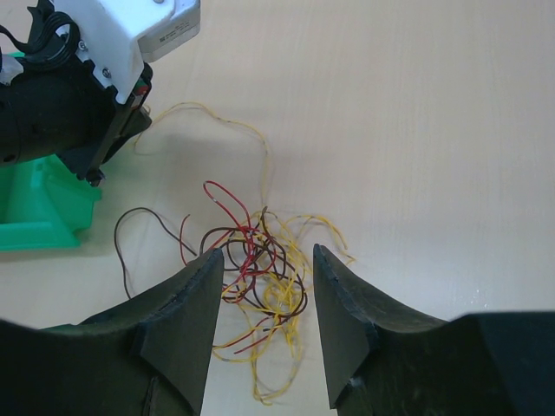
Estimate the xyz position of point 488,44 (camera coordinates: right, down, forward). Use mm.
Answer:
(208, -165, 336)

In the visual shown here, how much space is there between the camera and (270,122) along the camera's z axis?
34.7 centimetres

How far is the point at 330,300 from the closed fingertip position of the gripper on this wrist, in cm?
5.3

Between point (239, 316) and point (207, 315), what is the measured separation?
7.37 inches

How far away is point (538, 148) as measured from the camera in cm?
30.0

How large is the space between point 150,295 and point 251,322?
0.214m

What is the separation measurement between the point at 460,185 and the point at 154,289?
286 mm

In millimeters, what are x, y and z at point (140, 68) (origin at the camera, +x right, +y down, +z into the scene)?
(-77, -79, 190)

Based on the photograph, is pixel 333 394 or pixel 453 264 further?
pixel 453 264

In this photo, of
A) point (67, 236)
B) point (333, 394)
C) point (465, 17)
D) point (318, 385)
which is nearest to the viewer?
point (333, 394)

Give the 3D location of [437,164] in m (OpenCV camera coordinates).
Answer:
(0.144, -0.042, 0.309)

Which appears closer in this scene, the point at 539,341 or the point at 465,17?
the point at 539,341

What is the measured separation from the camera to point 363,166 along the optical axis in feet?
1.047

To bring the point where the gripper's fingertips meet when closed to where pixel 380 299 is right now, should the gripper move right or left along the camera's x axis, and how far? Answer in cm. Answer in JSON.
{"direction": "right", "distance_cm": 3.1}

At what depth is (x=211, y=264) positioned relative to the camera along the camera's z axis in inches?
4.85

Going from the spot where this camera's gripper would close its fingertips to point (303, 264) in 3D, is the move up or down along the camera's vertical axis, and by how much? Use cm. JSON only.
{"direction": "down", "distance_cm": 2.8}

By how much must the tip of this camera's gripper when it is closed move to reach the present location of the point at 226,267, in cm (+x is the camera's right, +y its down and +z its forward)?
(-4.2, 3.2, 16.1)

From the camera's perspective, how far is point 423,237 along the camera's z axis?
11.52 inches

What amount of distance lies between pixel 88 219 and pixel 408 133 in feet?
1.055

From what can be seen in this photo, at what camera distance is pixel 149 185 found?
347mm

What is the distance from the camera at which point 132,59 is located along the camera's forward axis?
7.10 inches

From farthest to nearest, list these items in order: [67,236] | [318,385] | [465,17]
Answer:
[465,17]
[67,236]
[318,385]

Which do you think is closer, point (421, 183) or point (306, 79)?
point (421, 183)

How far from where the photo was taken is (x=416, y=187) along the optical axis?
306mm

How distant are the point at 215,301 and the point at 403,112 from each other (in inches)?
10.91

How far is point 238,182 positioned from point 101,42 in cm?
17.0

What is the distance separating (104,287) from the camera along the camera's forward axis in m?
0.321
